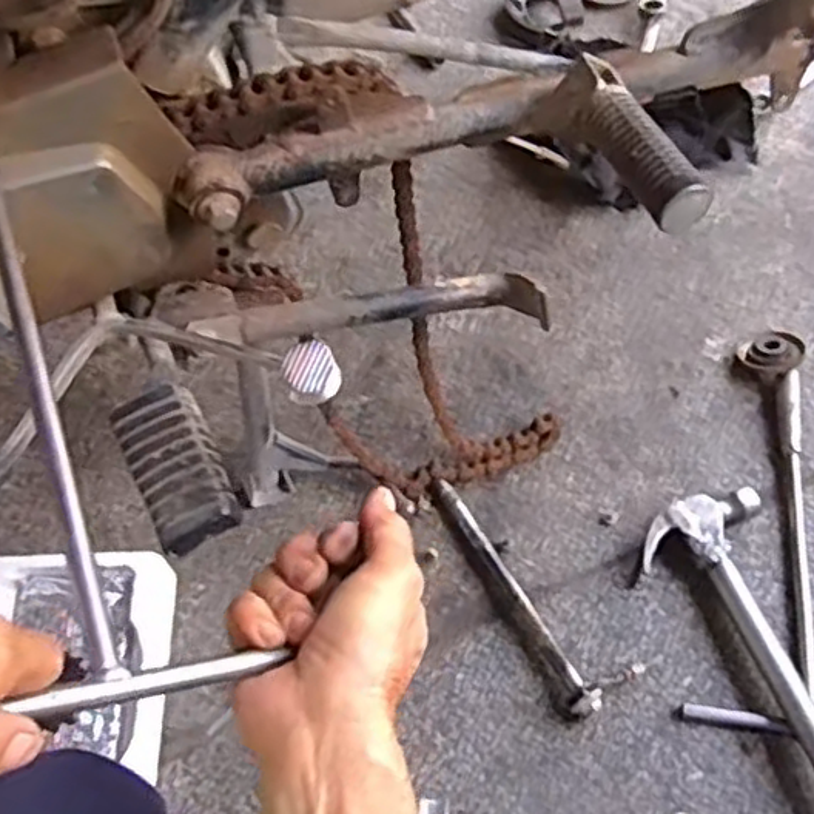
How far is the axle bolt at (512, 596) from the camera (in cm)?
75.8
